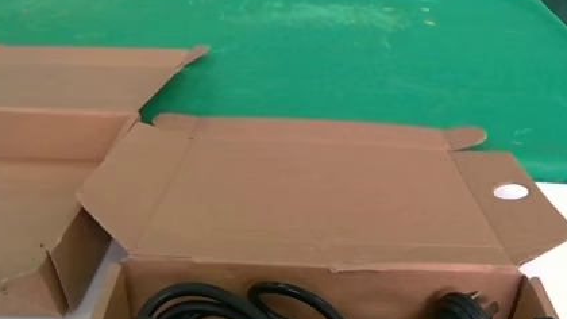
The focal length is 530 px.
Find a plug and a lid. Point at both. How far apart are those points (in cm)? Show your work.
Plug: at (465, 314), depth ~ 28.1 cm
Lid: at (303, 192), depth ~ 38.7 cm
Gap across the image ~ 10.2 cm
Depth gap = 38.7 - 28.1 = 10.6 cm
Straight-line distance = sqrt(gap across the image**2 + depth gap**2) = sqrt(10.2**2 + 10.6**2) = 14.7 cm
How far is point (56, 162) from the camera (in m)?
0.472
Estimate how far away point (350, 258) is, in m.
0.317
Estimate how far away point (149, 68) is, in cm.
60.8
